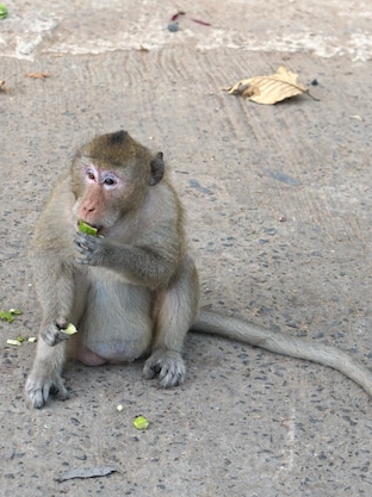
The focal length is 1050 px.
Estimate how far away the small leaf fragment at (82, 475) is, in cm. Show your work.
Edge pixels: (55, 478), (117, 471)
Actual size ≈ 20.1 cm
Size in pixels = sqrt((117 - 55)^2 + (478 - 471)^2) = 62 px
Distance = focal length * actual size / size in pixels = 1050 * 20.1 / 62 = 340.4 cm
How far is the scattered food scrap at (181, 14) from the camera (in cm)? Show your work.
Edge pixels: (167, 30), (211, 23)
Actual size ≈ 30.0 cm
Size in pixels = sqrt((211 - 167)^2 + (30 - 23)^2) = 45 px
Distance = focal length * actual size / size in pixels = 1050 * 30.0 / 45 = 700.0 cm
